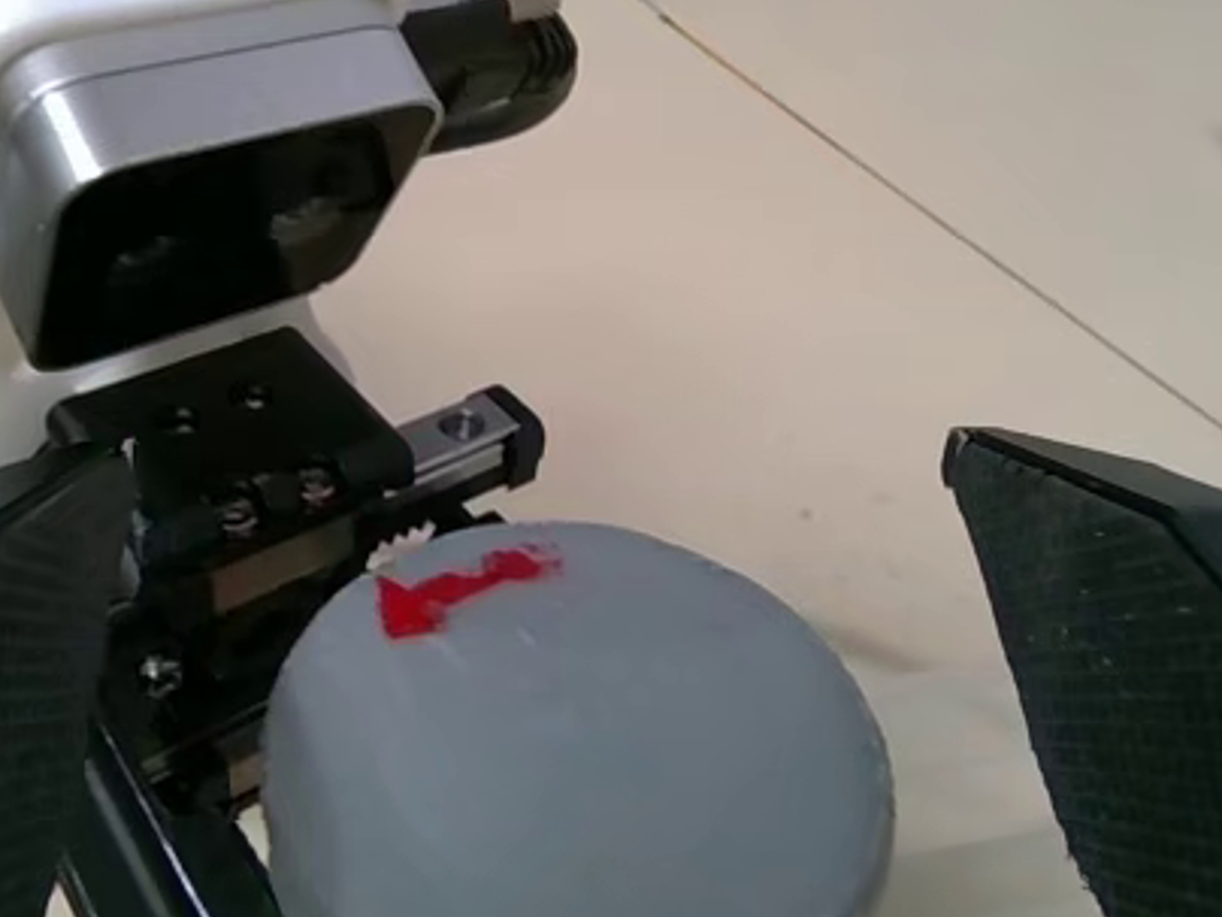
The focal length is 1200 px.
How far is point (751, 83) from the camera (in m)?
0.55
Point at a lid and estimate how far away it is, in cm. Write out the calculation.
Pixel: (579, 782)
Edges: (267, 815), (893, 815)
Apparent span = 893 - 267 = 626 px
True span ~ 4.4 cm
Depth = focal length * true span / apparent span = 1200 * 4.4 / 626 = 8.4 cm
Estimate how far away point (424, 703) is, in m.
0.09
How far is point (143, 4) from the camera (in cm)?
10.3
